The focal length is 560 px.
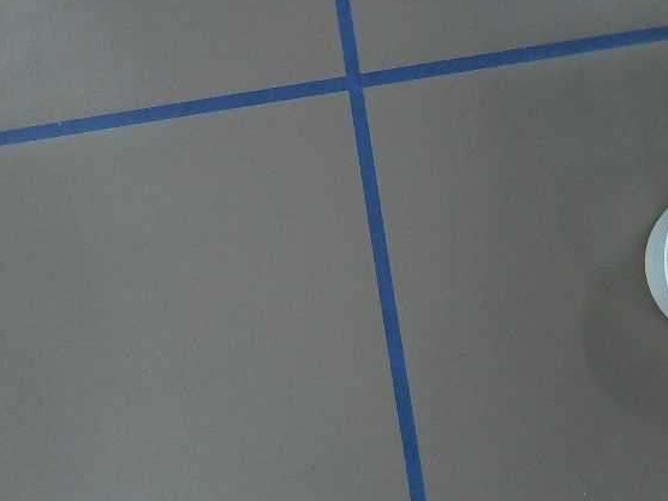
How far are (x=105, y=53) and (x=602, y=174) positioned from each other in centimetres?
35.3

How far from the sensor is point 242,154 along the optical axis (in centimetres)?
38.5

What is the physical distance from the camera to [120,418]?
0.382 m

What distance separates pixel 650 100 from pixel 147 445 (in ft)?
1.354

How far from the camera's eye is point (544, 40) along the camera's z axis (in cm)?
38.0

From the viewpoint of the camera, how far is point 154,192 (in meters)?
0.386

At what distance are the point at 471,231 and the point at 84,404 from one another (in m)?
0.290

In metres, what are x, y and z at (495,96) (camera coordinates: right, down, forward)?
(0.110, -0.105, 0.380)

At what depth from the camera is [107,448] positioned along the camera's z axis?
0.381 m

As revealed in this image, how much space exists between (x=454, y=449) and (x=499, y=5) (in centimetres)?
30.2

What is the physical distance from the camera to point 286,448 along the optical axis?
37.7cm

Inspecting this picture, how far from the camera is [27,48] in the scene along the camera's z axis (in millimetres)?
393

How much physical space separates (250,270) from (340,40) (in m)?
0.171

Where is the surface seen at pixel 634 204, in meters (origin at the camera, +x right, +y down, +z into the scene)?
(0.200, -0.030, 0.374)

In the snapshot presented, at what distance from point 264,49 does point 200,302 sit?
181 millimetres

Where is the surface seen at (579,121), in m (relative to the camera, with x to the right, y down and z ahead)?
(0.165, -0.087, 0.377)

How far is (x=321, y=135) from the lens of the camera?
0.383 meters

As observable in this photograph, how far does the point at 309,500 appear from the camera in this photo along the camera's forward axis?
14.77 inches
